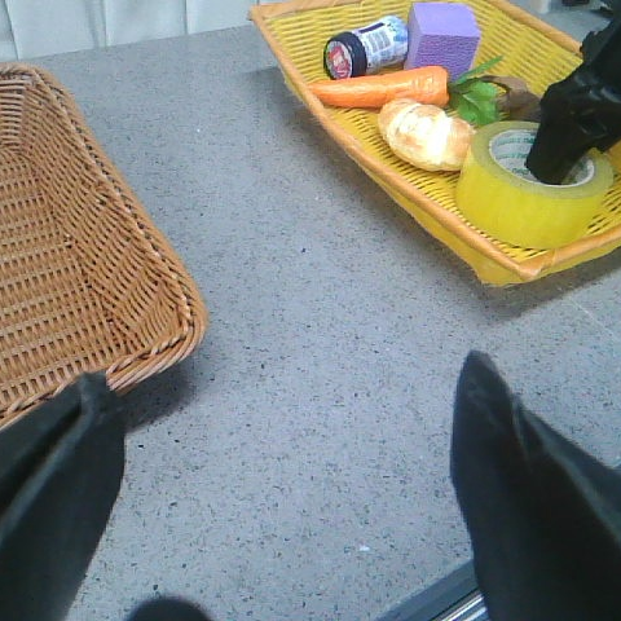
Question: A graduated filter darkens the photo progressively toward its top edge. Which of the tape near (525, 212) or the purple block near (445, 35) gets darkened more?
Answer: the purple block

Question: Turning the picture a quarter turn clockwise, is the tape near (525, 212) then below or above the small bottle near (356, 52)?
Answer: below

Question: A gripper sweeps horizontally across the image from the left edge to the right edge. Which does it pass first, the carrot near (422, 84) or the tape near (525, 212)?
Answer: the carrot

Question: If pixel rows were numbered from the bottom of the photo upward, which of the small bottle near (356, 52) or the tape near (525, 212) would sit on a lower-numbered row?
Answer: the tape

